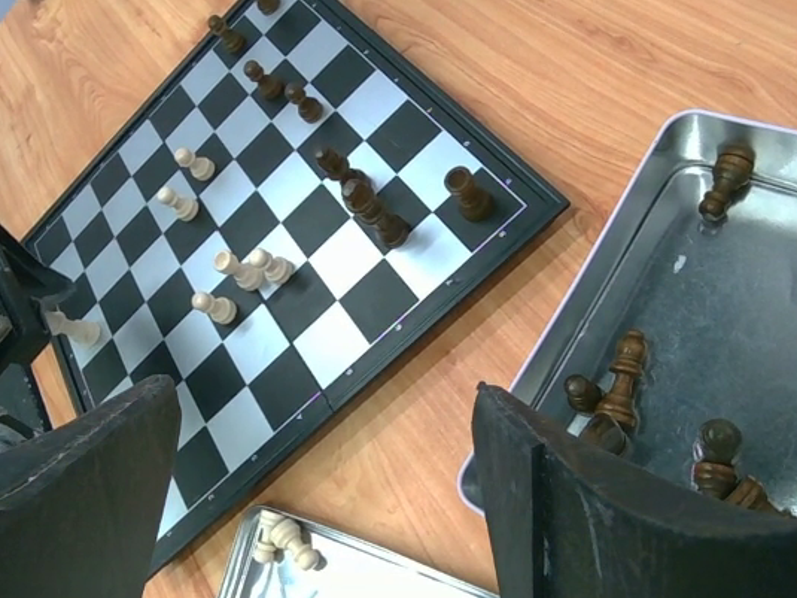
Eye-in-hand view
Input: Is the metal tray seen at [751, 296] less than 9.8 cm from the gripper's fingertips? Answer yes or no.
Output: no
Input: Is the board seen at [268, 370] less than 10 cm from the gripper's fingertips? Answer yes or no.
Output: no
